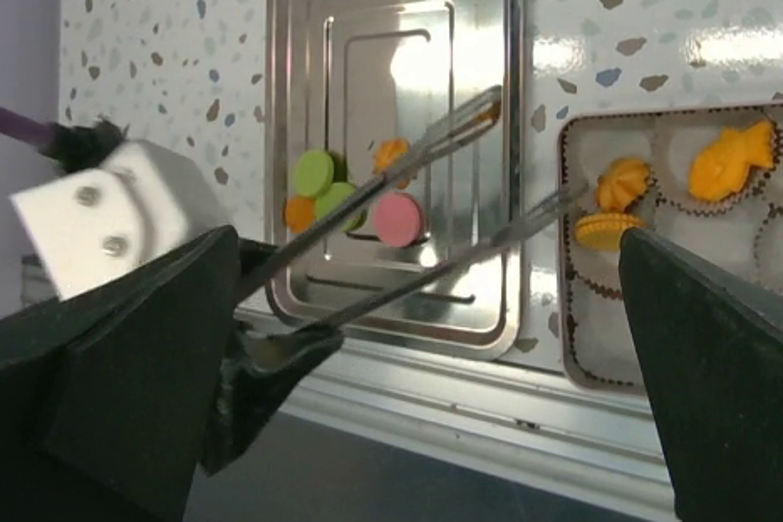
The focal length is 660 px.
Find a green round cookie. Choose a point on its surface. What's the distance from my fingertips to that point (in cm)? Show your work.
Where the fingertips would meet: at (428, 242), depth ≈ 14.9 cm
Green round cookie: at (314, 170), depth ≈ 58.7 cm
Forward = object depth - fingertip depth = 58.7 - 14.9 = 43.8 cm
Right of the fingertips ≈ -10.5 cm
Down from the fingertips ≈ -1.1 cm
Distance = √(forward² + right² + down²) = √(43.8² + (-10.5)² + (-1.1)²) = 45.1 cm
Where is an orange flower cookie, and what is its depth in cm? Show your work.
Location: (624, 182)
Opposite edges: (622, 158), (622, 210)
Span in the image = 210 - 158 = 52 px
Actual span ≈ 3.6 cm
Depth = focal length · actual span / span in the image = 660 · 3.6 / 52 = 45.7 cm
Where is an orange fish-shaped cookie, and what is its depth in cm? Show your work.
Location: (720, 170)
Opposite edges: (689, 189), (774, 131)
Span in the image = √((774 - 689)² + (189 - 131)²) = 103 px
Actual span ≈ 6.1 cm
Depth = focal length · actual span / span in the image = 660 · 6.1 / 103 = 39.1 cm
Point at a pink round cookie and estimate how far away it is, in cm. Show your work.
Location: (396, 219)
Opposite edges: (399, 193), (399, 247)
Span in the image = 247 - 193 = 54 px
Actual span ≈ 4.5 cm
Depth = focal length · actual span / span in the image = 660 · 4.5 / 54 = 55.0 cm
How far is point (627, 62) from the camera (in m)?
0.465
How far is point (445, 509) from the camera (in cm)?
53.5
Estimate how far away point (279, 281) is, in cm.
62.1
